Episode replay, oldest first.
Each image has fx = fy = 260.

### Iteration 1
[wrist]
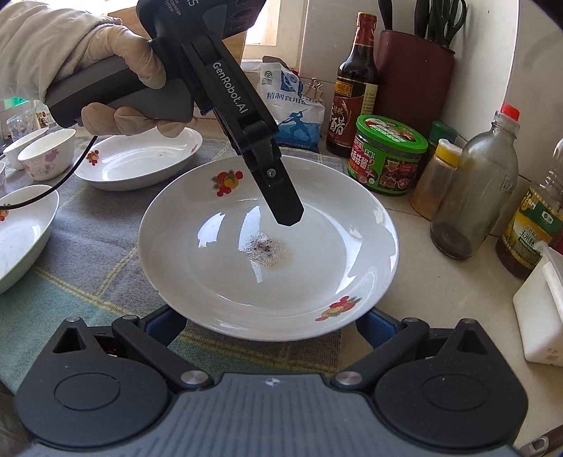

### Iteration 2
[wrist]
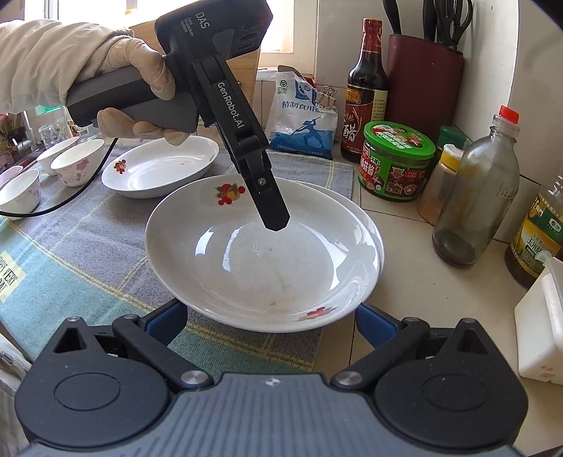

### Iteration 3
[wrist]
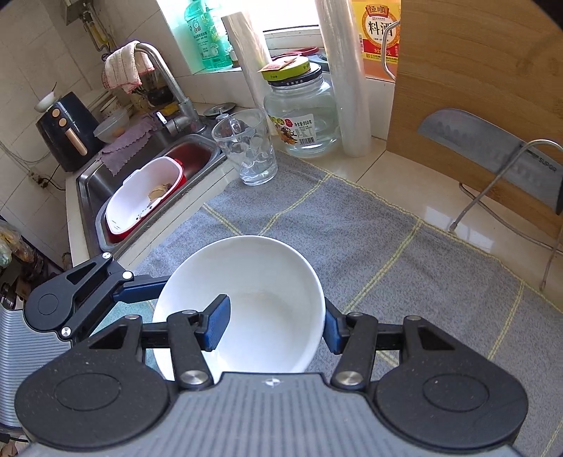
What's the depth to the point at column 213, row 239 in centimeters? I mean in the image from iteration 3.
36.0 centimeters

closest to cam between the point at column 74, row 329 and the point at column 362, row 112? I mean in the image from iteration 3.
the point at column 74, row 329

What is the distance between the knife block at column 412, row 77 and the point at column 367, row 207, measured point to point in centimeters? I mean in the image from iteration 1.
29.2 centimeters

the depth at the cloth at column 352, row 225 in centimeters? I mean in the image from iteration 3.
30.2 centimeters

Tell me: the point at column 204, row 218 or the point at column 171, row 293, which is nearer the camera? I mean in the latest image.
the point at column 171, row 293

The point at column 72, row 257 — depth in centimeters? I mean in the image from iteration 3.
47.3 centimeters

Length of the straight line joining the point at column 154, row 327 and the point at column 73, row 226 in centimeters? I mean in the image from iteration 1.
22.2 centimeters

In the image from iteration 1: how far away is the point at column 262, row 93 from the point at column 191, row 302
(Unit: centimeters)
38.8 centimeters

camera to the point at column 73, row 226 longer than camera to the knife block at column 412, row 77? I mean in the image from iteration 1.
nope

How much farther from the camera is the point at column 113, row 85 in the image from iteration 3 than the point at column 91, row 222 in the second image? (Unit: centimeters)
19.7 centimeters

